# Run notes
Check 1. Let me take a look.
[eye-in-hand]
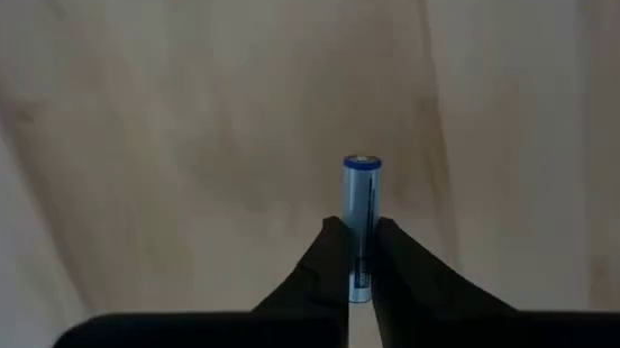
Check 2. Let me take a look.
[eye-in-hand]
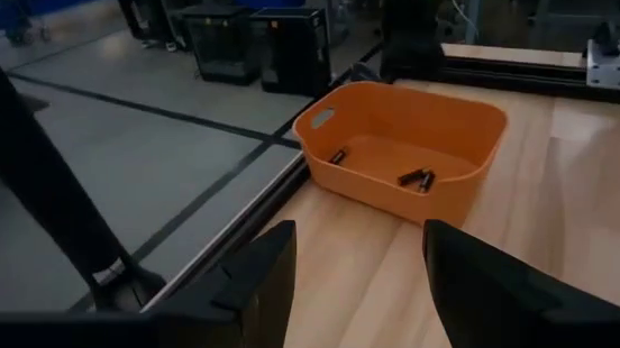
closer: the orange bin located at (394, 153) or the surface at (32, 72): The orange bin located at (394, 153)
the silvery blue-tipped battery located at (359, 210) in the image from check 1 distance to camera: 9.8 centimetres
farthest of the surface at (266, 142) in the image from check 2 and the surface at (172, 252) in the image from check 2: The surface at (266, 142) in the image from check 2
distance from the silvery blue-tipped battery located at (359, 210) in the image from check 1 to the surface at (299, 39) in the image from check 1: 5.4 centimetres
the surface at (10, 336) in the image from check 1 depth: 13.7 centimetres
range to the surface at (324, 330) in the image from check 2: 29.2 centimetres
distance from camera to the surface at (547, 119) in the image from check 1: 11.4 centimetres
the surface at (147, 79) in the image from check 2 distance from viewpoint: 323.7 centimetres
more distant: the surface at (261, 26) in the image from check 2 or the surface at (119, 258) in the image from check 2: The surface at (261, 26) in the image from check 2
